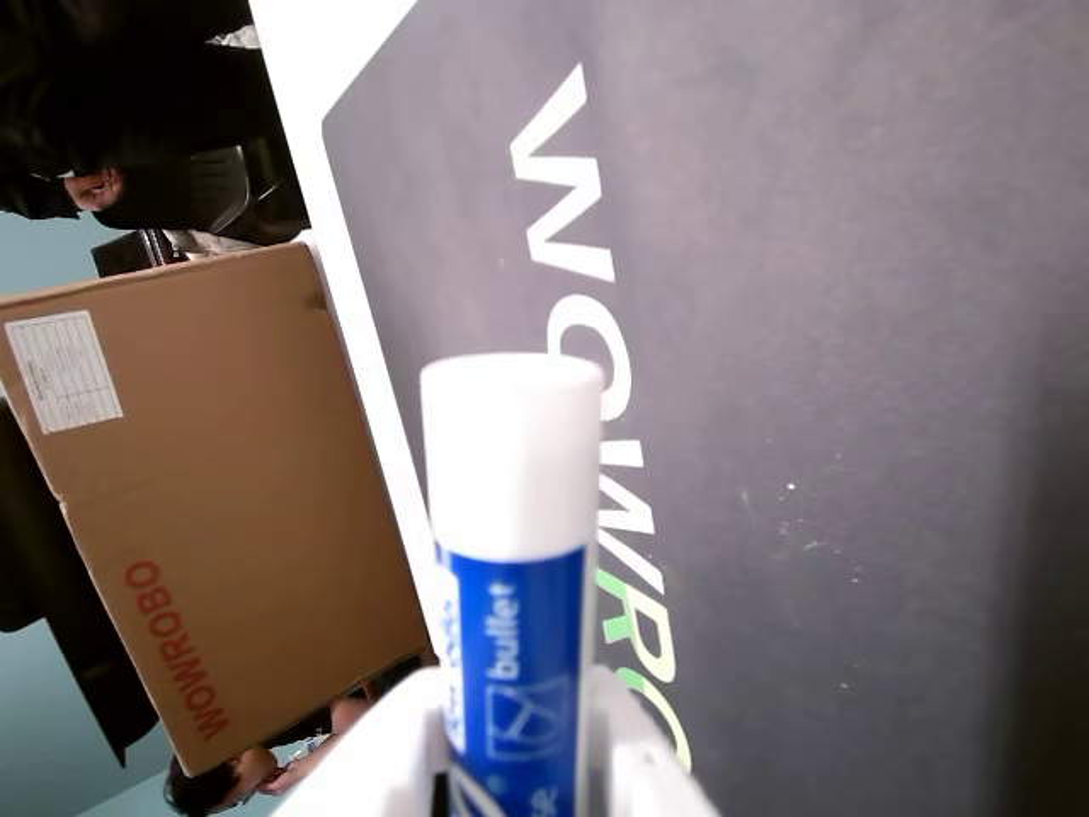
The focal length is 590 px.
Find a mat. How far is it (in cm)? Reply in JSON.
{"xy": [849, 339], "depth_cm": 10.6}
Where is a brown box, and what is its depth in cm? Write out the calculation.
Pixel: (188, 513)
Edge pixels: (142, 273), (292, 723)
Size in the image = sqrt((292 - 142)^2 + (723 - 273)^2) = 474 px
Physical size ≈ 39.6 cm
Depth = focal length * physical size / size in the image = 590 * 39.6 / 474 = 49.3 cm
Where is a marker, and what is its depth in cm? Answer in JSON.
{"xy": [511, 581], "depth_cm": 7.2}
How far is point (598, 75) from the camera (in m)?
0.136
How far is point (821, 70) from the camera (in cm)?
9.6
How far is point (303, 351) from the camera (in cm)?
48.8
